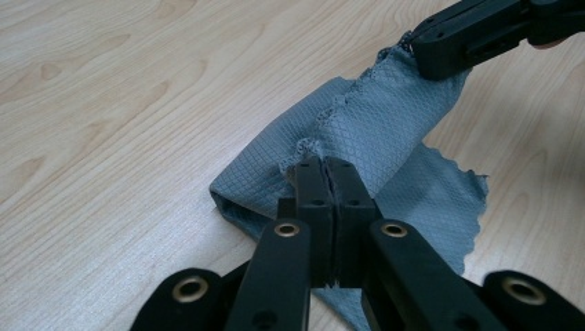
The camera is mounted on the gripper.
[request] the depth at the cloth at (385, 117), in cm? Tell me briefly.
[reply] The estimated depth of the cloth at (385, 117) from the camera is 12.2 cm.
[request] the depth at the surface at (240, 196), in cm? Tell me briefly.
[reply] The estimated depth of the surface at (240, 196) from the camera is 12.5 cm.
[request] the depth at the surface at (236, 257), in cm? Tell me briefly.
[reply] The estimated depth of the surface at (236, 257) from the camera is 14.9 cm.
